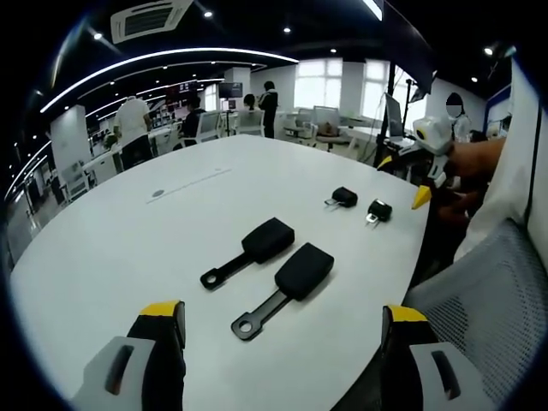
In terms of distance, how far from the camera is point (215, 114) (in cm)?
184.3

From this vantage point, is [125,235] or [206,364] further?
[125,235]

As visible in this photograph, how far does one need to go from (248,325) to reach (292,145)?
0.827 metres

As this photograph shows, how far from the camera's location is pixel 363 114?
375.3 cm

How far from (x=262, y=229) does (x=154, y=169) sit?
2.012 feet

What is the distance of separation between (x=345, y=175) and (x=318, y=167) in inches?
3.79

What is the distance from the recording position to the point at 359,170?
1.972ft

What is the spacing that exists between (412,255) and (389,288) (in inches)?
4.20

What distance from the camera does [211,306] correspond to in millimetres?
195

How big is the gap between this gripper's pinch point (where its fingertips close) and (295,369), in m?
0.103

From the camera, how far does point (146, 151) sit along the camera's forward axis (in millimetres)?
1540

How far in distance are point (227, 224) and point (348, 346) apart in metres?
0.279

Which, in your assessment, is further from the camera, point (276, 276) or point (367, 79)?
point (367, 79)

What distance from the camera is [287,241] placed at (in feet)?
0.922

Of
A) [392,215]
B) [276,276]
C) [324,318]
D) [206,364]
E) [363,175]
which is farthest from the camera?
[363,175]

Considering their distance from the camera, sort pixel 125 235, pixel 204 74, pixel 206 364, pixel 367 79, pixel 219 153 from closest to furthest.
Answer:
1. pixel 206 364
2. pixel 125 235
3. pixel 219 153
4. pixel 367 79
5. pixel 204 74

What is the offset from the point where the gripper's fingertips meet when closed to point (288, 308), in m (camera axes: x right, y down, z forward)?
(0.006, 0.053, 0.087)

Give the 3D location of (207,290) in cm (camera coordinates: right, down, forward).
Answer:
(-9.7, 9.8, 21.4)

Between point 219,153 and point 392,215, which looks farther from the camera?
point 219,153

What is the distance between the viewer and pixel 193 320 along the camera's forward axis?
17.5cm

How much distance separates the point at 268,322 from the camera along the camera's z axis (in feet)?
0.610

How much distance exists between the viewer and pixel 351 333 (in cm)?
17.1

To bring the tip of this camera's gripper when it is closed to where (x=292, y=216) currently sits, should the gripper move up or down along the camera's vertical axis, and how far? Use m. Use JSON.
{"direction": "up", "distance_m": 0.061}

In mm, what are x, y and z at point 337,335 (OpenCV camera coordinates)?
(67, 137, 171)

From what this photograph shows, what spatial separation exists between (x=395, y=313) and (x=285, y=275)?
0.154 meters

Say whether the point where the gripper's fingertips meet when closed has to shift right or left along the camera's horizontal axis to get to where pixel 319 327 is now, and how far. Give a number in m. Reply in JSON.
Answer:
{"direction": "right", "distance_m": 0.043}

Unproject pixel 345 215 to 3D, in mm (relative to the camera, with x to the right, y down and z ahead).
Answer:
(137, -4, 363)
